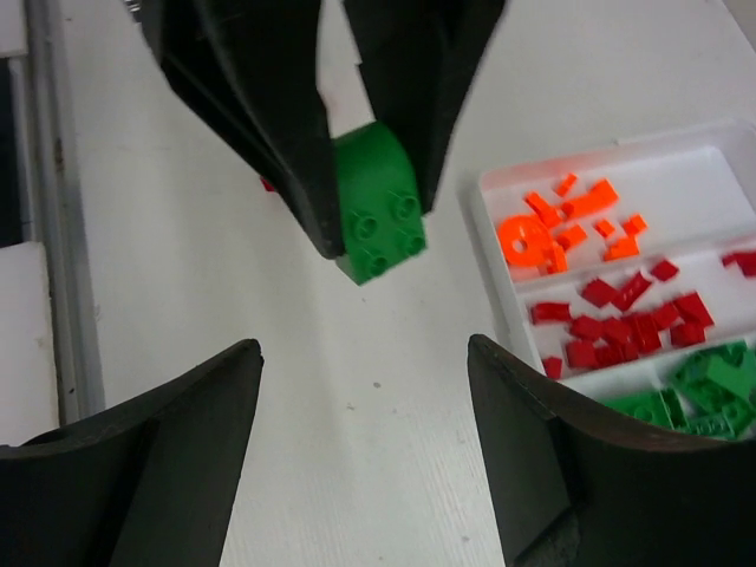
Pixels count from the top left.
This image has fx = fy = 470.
- State the lateral offset of the white tray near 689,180 with respect to the gripper tips. Answer in m. Roughly is fine.
- 0.30 m to the right to line up with the white tray.
- Under 0.02 m from my fingertips to the small green two-stud-wide brick near 379,200?
- No
- How far forward must the end effector still travel before its fingertips draw level with the white tray? Answer in m. Roughly is fine.
- Approx. 0.27 m.
